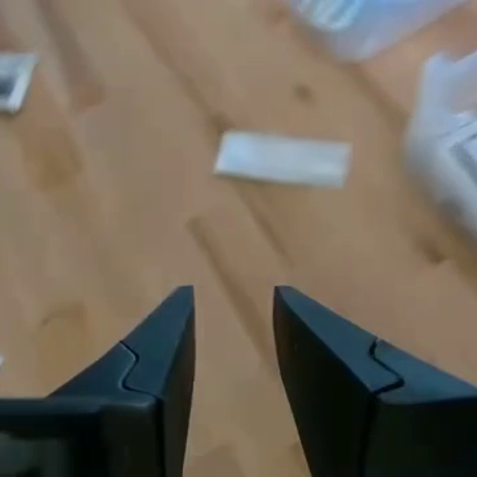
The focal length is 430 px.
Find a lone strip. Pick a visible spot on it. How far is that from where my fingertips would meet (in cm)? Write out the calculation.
Where the fingertips would meet: at (243, 308), depth: about 10.9 cm
Lone strip: at (284, 158), depth: about 30.6 cm
Forward = object depth - fingertip depth = 30.6 - 10.9 = 19.7 cm
Right of the fingertips: about 4.8 cm
Down from the fingertips: about -7.3 cm
Straight-line distance = sqrt(forward^2 + right^2 + down^2) = sqrt(19.7^2 + 4.8^2 + (-7.3)^2) = 21.6 cm
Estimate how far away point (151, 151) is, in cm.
32.6
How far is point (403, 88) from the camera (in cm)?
31.4
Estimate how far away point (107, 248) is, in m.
0.306
